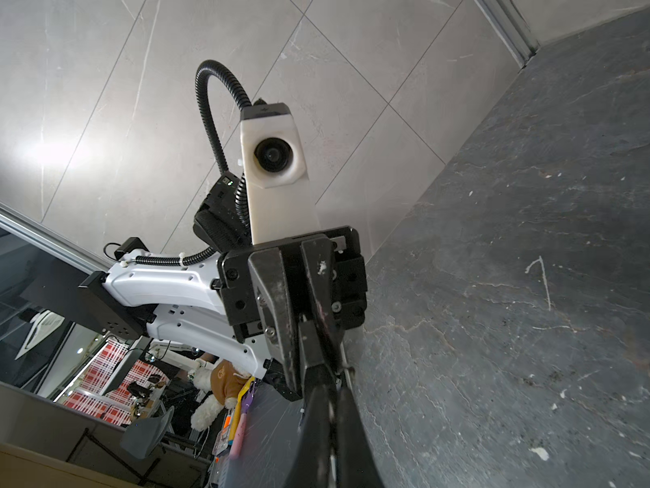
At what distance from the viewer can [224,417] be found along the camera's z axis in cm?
88.5

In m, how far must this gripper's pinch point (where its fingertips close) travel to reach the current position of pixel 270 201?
0.114

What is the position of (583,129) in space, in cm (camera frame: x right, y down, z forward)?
(35.8, -14.8, 36.7)

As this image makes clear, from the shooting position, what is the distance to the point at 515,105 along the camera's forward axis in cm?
52.7

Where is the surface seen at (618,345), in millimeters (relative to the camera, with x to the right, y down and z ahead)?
(251, 81, 226)

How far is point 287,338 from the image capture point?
0.416 feet

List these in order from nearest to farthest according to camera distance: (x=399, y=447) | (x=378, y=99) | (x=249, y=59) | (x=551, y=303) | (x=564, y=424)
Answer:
1. (x=564, y=424)
2. (x=551, y=303)
3. (x=399, y=447)
4. (x=249, y=59)
5. (x=378, y=99)

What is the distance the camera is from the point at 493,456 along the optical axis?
256 millimetres

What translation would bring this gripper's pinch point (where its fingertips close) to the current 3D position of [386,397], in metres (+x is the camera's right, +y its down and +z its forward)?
(0.090, 0.164, 0.310)

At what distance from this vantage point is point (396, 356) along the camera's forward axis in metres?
0.432

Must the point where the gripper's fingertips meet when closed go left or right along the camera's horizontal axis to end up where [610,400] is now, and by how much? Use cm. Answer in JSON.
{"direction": "right", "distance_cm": 22.8}

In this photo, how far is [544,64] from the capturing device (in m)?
0.520

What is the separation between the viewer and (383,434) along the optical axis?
0.373 m

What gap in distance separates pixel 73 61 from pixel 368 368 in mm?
814

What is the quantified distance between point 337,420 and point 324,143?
65.2 cm

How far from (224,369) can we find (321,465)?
0.980 m

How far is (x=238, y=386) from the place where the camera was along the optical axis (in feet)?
2.854

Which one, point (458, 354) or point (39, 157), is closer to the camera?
point (458, 354)

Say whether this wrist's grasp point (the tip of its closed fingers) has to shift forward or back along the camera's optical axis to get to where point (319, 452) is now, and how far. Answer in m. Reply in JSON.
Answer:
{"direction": "back", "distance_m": 0.029}

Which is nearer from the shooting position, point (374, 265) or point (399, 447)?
point (399, 447)

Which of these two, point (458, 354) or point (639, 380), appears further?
point (458, 354)

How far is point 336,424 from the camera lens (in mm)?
77

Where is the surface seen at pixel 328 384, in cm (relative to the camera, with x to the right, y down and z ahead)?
(0.1, 4.7, 9.8)

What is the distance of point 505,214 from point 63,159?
2.946ft

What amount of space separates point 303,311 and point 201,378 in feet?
3.370

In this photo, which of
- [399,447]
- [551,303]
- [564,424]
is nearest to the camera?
[564,424]
